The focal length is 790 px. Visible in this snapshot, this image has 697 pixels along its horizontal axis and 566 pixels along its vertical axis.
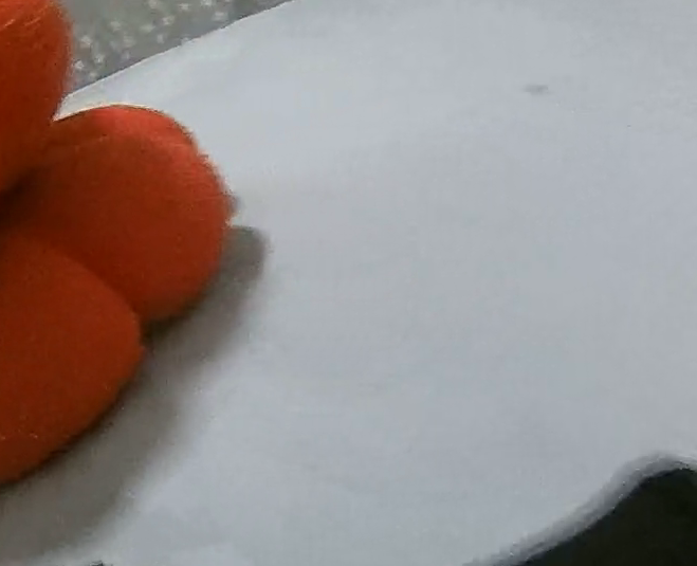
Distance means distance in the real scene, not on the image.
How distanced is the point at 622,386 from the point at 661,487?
0.062 meters

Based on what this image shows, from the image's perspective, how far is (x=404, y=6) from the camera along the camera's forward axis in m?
0.852

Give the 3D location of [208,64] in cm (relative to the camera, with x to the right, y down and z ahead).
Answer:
(-17.8, -29.4, 100.4)

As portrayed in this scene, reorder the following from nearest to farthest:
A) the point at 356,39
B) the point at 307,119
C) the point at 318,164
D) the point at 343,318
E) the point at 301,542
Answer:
the point at 301,542 → the point at 343,318 → the point at 318,164 → the point at 307,119 → the point at 356,39

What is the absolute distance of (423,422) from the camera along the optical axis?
10.66 inches

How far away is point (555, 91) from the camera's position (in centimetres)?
48.0

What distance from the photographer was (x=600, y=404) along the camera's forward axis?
0.245 m

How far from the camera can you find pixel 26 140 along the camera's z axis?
0.342m

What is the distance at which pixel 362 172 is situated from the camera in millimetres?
483

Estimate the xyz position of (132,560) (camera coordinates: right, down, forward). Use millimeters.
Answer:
(-78, 99, 264)

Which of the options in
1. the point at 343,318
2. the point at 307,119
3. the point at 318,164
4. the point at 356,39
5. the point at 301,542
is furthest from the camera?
the point at 356,39

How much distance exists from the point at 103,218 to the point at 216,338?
0.081m

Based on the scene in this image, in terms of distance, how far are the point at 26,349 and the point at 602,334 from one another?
237 millimetres

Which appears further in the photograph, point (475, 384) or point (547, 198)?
point (547, 198)

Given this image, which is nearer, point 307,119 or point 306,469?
point 306,469

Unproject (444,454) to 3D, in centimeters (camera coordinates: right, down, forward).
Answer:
(3.2, 5.6, 25.3)

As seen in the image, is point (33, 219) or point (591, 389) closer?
point (591, 389)

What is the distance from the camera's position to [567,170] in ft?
1.270

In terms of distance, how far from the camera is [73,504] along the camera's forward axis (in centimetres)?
30.7

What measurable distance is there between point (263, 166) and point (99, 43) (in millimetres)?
1869

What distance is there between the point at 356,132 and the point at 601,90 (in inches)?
6.83

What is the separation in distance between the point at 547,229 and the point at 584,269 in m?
0.041

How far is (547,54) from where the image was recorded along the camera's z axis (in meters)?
0.548
